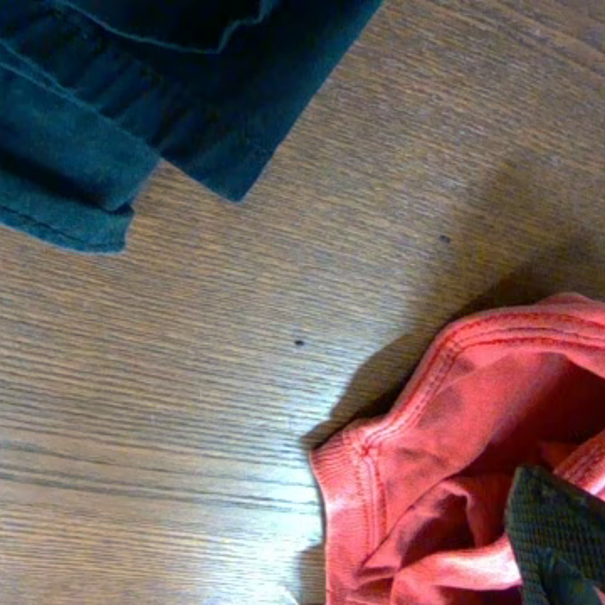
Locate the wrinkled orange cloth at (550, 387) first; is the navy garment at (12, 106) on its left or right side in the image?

left

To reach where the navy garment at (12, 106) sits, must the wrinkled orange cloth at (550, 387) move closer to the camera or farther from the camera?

closer

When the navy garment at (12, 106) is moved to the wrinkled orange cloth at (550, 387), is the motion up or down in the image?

down

